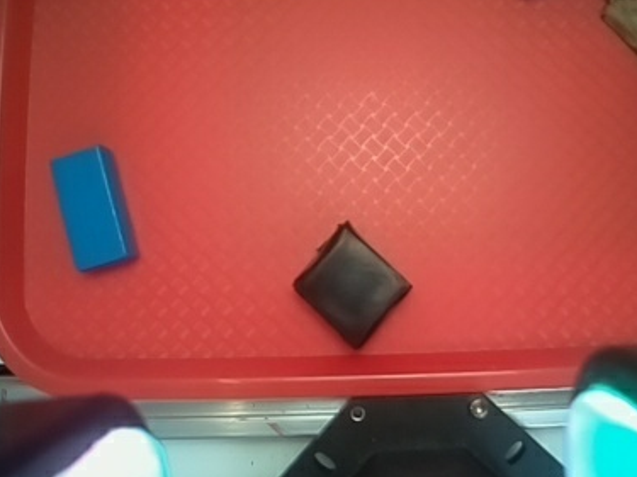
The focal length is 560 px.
what is distance of the blue block seen at (92, 207) to the camera
Answer:
It's roughly 29.6 centimeters from the lens.
Please report the distance between the lens and the spot at (603, 216).
Answer:
Estimated at 28.1 centimeters.
12 centimeters — is the spot at (469, 41) closer than that to the camera? Answer yes or no.
Answer:
no
If you stretched a string from the blue block seen at (92, 207) straight to the spot at (206, 272), how long would it be?
Answer:
Around 6.7 centimeters.
Between the spot at (478, 73) and the spot at (121, 133), what's the distance?
Answer:
Roughly 19.3 centimeters.
What's the camera depth reading for the spot at (206, 272)?
Answer:
It's roughly 29.7 centimeters from the lens.
